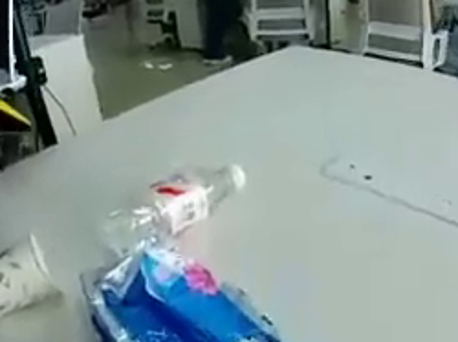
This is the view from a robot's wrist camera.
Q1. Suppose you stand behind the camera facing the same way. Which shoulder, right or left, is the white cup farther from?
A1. right

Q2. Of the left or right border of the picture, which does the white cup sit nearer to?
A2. left

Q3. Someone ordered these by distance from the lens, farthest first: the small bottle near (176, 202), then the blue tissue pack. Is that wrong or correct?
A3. correct

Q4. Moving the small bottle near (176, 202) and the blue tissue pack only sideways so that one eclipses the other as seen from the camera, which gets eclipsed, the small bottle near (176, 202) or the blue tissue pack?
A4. the small bottle

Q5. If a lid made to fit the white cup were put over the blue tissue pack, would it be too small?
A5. yes

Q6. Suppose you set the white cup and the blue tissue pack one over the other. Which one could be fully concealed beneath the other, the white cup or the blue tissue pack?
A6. the white cup

